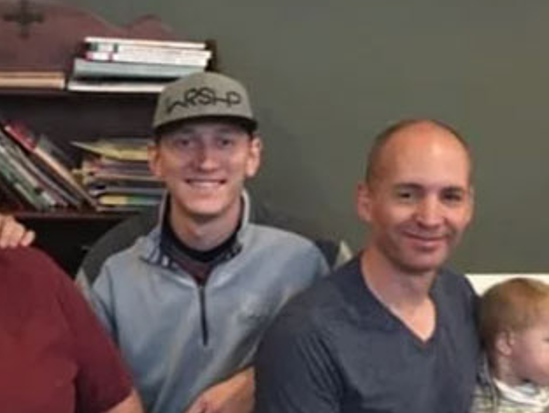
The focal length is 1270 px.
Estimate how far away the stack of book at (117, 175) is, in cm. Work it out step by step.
Opposite edges: (79, 180), (160, 181)
True size ≈ 18.5 cm
Size in the image = √((160 − 79)² + (181 − 180)²) = 81 px
Distance from the camera = focal length × true size ÷ size in the image = 1270 × 18.5 ÷ 81 = 290.1 cm
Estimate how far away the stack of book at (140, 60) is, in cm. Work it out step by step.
Opposite edges: (71, 62), (210, 66)
True size ≈ 32.5 cm
Size in the image = √((210 − 71)² + (66 − 62)²) = 139 px
Distance from the camera = focal length × true size ÷ size in the image = 1270 × 32.5 ÷ 139 = 296.9 cm
